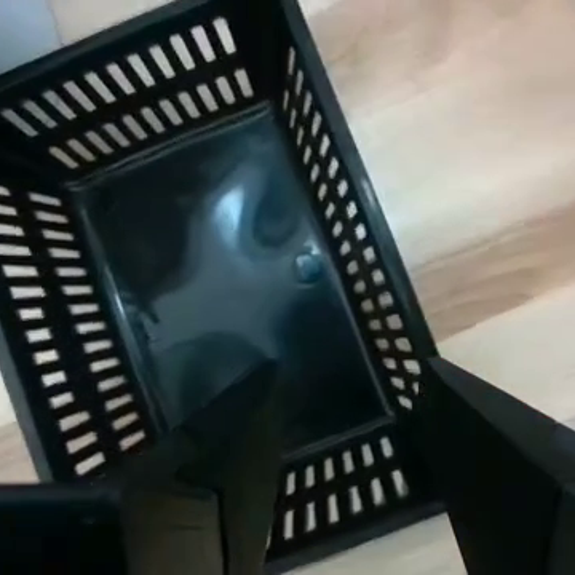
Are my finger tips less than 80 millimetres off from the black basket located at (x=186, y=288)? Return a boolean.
false
